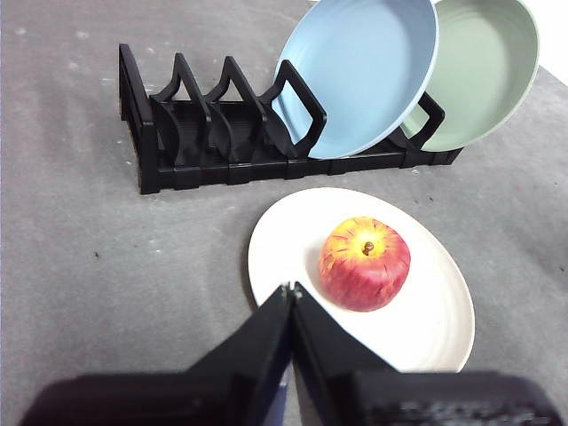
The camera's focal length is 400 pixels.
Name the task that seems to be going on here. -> placing plates in a rack
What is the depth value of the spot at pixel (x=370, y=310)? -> 32.1cm.
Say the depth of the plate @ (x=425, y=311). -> 35.3cm.
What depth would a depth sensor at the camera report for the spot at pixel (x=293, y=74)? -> 43.5cm.
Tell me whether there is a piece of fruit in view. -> yes, there is
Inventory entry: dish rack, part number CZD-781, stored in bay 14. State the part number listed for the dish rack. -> CZD-781
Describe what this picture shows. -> A dark gripper reaches over a white plate holding a red and yellow apple, with a black rack holding a blue and a green plate behind it on a gray surface.
